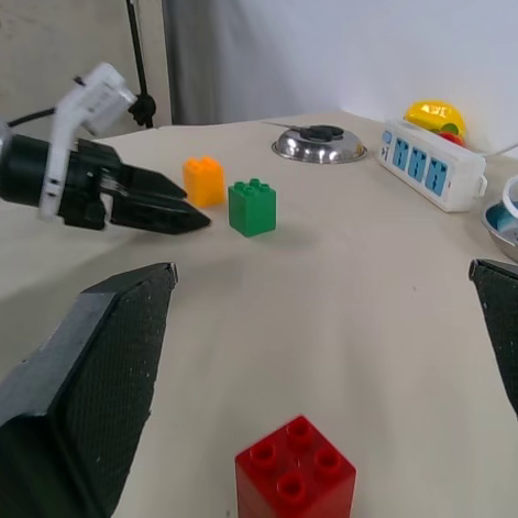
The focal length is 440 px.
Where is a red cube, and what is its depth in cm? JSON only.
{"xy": [296, 473], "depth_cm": 14.6}
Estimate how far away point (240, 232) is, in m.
0.397
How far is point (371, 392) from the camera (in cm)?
23.2
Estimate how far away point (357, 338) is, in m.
0.271
